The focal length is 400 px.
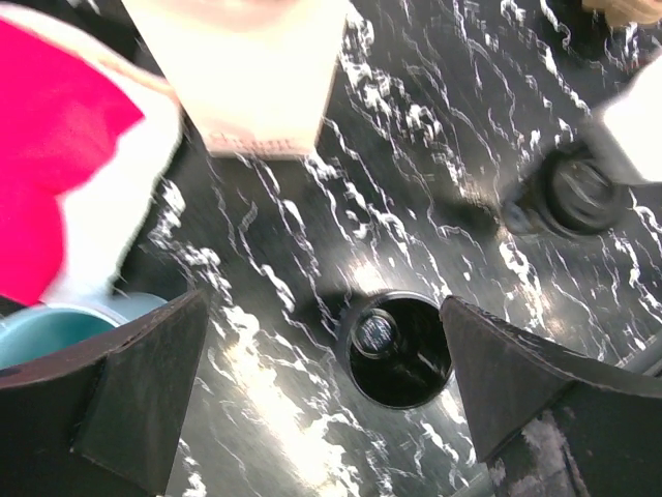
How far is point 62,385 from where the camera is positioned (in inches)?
2.65

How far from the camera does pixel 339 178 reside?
0.448 metres

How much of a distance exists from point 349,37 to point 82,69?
0.277 m

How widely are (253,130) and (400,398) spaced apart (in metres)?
0.255

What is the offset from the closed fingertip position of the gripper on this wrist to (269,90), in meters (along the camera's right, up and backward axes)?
(-0.043, 0.133, -0.135)

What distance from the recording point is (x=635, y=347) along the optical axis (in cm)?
48.8

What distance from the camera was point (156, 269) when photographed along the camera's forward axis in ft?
1.361

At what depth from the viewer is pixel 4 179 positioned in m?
0.326

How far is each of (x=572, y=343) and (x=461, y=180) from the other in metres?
0.235

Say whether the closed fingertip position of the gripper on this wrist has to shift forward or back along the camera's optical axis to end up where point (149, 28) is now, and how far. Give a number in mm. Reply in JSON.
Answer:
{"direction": "forward", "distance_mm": 70}

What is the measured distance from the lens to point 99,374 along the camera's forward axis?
0.078 m

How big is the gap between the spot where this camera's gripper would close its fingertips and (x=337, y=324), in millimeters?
294

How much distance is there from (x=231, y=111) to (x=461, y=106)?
0.942 ft

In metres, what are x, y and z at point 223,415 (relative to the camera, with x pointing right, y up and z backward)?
(-0.112, -0.169, -0.415)

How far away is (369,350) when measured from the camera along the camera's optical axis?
1.302 ft

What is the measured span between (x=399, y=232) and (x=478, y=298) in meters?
0.119

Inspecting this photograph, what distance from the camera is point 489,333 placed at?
107 millimetres

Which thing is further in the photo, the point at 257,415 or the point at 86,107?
the point at 257,415

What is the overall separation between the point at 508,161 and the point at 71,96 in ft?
1.505

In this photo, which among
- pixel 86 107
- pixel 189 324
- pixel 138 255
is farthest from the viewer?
pixel 138 255

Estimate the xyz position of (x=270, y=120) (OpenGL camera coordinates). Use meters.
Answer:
(-0.051, 0.109, -0.334)

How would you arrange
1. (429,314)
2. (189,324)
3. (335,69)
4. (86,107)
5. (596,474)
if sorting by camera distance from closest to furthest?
1. (596,474)
2. (189,324)
3. (429,314)
4. (86,107)
5. (335,69)

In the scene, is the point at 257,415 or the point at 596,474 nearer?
the point at 596,474

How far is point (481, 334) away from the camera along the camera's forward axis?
0.113 m

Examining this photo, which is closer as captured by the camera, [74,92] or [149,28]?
[149,28]

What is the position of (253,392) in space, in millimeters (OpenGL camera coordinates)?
(-82, -147, -420)

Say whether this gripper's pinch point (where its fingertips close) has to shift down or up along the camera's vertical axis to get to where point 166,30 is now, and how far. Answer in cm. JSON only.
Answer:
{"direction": "up", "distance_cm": 14.2}
